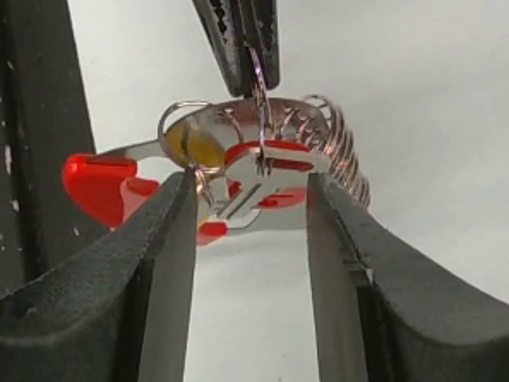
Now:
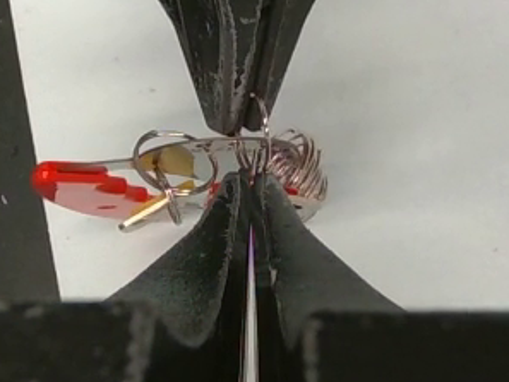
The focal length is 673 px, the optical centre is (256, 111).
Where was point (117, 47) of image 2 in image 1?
[173, 87]
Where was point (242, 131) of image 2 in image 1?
moved
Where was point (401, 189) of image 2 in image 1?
[451, 204]
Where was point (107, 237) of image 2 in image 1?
hidden
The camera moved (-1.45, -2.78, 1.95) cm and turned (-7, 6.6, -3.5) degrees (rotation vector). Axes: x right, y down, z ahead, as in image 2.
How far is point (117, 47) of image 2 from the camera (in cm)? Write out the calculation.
In image 1: (173, 87)
Lens distortion: small
Corrected for the turn = (173, 87) rotated by (7, -6.6, 3.5) degrees = (95, -5)
Shift in y = -5 − 47 = -52 px
Pixels from centre = -5 − 111 = -116 px
Depth = (focal length × move down − pixels from centre × move ahead) ÷ shift = (673 × (-2.78) − (-116) × 1.95) ÷ (-52) = (-1870.94 − (-226.2)) ÷ (-52) = -1644.74 ÷ (-52) = 31.6 cm
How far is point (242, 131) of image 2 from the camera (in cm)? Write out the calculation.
In image 1: it moved, so can't triangulate
Estimated depth ≈ 17.0 cm
